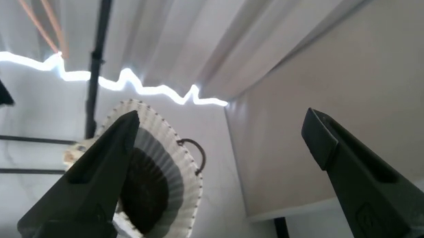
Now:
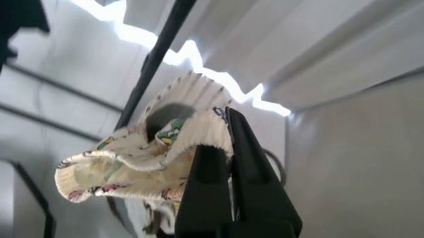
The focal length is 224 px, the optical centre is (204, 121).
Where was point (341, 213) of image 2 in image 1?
[276, 167]
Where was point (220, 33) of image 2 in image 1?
[145, 58]
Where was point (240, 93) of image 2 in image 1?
[179, 97]
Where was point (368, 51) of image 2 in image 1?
[256, 45]
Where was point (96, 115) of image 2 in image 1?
[62, 152]
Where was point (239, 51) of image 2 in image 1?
[165, 68]
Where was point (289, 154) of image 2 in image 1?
[232, 136]
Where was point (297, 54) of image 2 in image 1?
[208, 59]
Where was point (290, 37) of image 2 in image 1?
[197, 49]
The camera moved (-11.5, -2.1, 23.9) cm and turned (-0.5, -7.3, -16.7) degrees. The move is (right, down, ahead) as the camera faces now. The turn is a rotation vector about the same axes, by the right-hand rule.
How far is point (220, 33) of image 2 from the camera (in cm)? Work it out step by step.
In image 1: (145, 58)
Lens distortion: small
Without the rotation = (145, 58) rotated by (0.5, 7.3, 16.7) degrees = (194, 47)
Disparity in x = 194 − 220 = -26 px
Pixels from centre = 194 − 204 = -10 px
Depth = (focal length × move right − pixels from centre × move ahead) / disparity = (224 × (-11.5) − (-10) × 23.9) / (-26) = (-2576 − (-239)) / (-26) = -2337 / (-26) = 89.9 cm
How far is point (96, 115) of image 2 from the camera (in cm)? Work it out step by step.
In image 1: (62, 152)
Lens distortion: small
Without the rotation = (62, 152) rotated by (0.5, 7.3, 16.7) degrees = (97, 113)
Disparity in y = 113 − 115 = -2 px, too small to triangulate
Depth ≈ 82.8 cm
